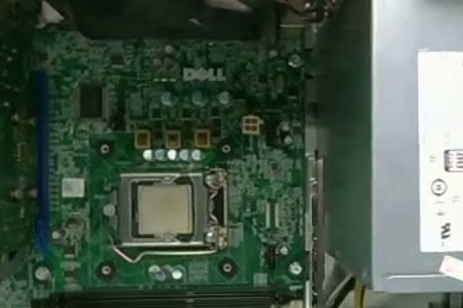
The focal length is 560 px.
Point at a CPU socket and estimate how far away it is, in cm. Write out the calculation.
Pixel: (167, 212)
Edges: (118, 210), (225, 210)
Apparent size = 225 - 118 = 107 px
True size ~ 6.6 cm
Depth = focal length * true size / apparent size = 560 * 6.6 / 107 = 34.5 cm
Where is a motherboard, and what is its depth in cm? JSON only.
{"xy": [108, 188], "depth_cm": 34.4}
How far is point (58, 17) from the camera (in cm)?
31.8
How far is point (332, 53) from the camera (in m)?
0.299
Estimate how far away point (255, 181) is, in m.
0.352
